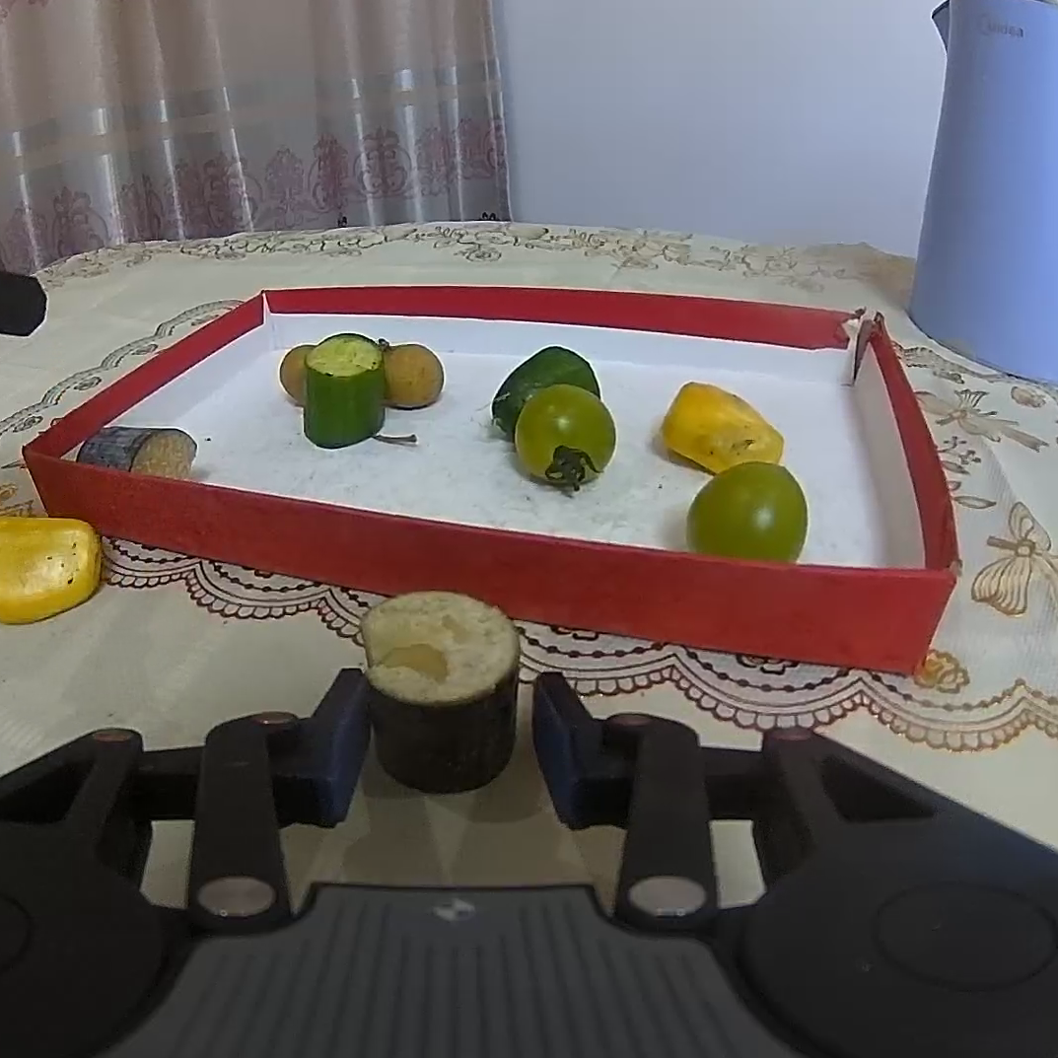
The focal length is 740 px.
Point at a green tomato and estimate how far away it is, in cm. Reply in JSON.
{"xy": [564, 435], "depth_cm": 24.1}
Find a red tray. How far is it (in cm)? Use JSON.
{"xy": [871, 613], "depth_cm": 15.9}
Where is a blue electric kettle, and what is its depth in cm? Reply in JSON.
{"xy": [1029, 279], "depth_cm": 30.1}
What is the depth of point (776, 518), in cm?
18.4
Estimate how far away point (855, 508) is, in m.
0.228
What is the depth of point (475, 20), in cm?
114.7
